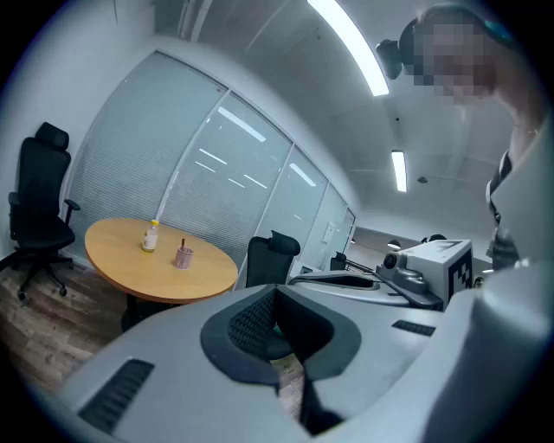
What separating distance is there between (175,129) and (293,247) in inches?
62.95

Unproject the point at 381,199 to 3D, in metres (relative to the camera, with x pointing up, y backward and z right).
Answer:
(0.677, -3.417, 3.234)

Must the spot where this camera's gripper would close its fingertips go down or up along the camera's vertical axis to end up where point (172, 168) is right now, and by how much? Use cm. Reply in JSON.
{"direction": "up", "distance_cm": 56.7}

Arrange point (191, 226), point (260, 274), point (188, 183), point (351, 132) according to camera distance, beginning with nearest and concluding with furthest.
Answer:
point (260, 274)
point (188, 183)
point (191, 226)
point (351, 132)

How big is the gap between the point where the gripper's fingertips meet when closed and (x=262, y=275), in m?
1.018

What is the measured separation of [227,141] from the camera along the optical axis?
4.136 feet

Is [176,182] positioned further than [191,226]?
No

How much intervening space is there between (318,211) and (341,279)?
7.839 ft

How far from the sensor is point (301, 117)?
5.805 feet

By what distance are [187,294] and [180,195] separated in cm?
107.6

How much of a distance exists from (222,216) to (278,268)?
0.844 metres

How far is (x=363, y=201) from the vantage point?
3733 mm

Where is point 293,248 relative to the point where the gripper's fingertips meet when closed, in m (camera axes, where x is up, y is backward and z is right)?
(-0.185, -0.994, 0.135)

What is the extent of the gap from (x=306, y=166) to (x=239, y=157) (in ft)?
3.701

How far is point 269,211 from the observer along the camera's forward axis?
1.778 m

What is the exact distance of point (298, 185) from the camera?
6.521 ft

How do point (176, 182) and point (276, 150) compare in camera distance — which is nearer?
point (176, 182)

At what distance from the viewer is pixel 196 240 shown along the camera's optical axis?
3.665 ft

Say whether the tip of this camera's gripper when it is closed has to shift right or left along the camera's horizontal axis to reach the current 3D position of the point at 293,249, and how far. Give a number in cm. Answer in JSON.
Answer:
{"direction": "right", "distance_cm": 12.6}

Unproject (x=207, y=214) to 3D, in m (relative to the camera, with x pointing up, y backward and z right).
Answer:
(0.076, -1.319, -0.759)

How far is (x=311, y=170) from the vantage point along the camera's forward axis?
209.3cm

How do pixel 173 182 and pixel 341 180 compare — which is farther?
pixel 341 180

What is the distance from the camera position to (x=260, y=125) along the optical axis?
1.429m

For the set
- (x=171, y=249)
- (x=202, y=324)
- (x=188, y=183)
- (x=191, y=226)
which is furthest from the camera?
(x=191, y=226)

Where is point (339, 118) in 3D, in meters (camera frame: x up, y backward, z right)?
(2.097, -2.123, 1.278)

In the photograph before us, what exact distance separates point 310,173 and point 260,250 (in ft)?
5.459

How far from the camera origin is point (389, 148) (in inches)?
82.24
